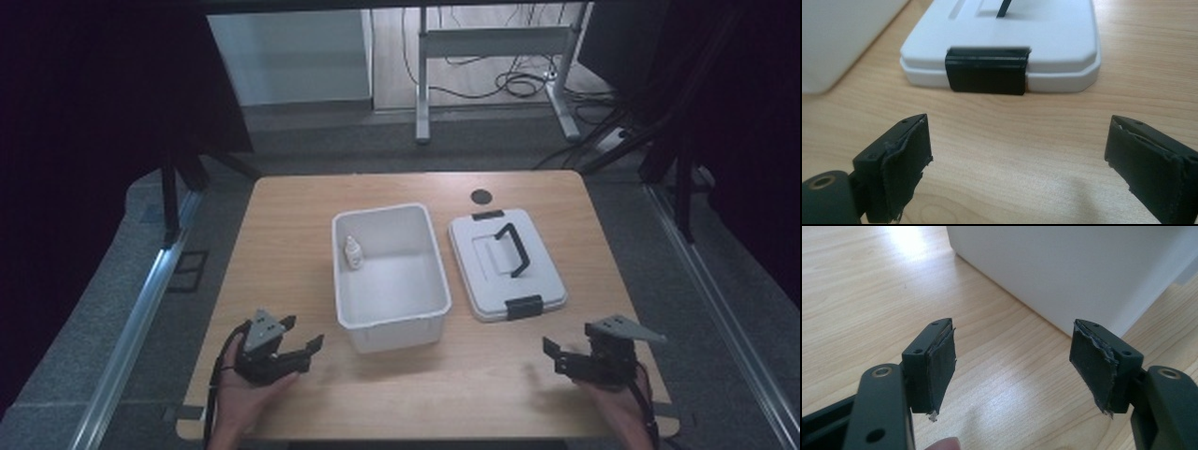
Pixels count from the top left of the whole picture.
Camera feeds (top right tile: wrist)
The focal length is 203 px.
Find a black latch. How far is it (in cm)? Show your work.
Location: (987, 70)
Edge pixels: (946, 71), (1025, 71)
Apparent size = 1025 - 946 = 79 px
Actual size ≈ 6.7 cm
Depth = focal length × actual size / apparent size = 203 × 6.7 / 79 = 17.2 cm
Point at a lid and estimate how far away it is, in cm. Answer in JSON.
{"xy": [1045, 42], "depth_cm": 16.6}
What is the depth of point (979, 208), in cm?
12.7
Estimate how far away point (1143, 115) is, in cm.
15.2
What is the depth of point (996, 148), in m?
0.150
